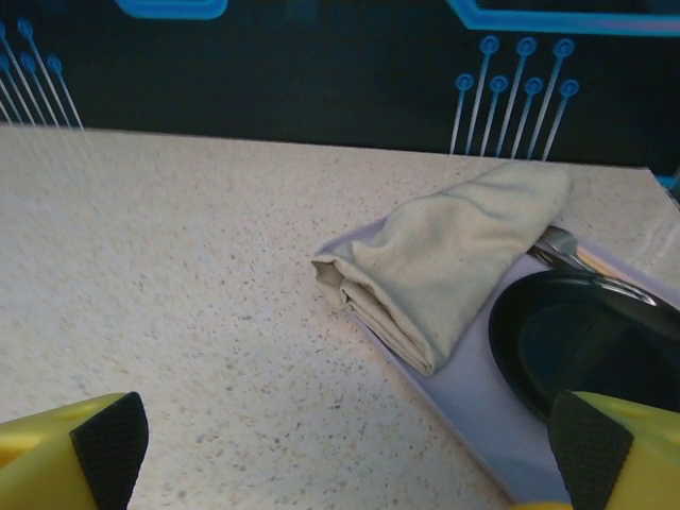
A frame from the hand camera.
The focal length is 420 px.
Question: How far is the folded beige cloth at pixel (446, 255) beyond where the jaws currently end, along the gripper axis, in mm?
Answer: Close to 236 mm.

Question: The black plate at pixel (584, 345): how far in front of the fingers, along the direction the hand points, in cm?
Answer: Estimated 16.2 cm.

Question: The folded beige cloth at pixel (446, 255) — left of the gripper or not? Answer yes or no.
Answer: No.

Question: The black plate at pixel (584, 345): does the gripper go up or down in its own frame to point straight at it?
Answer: In the gripper frame, the vertical direction toward the black plate at pixel (584, 345) is down.

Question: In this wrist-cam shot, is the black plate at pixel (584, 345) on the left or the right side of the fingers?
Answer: Should be right.

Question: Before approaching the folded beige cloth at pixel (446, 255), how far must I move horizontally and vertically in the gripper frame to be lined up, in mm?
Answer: Shift 83 mm to the right and 74 mm down.

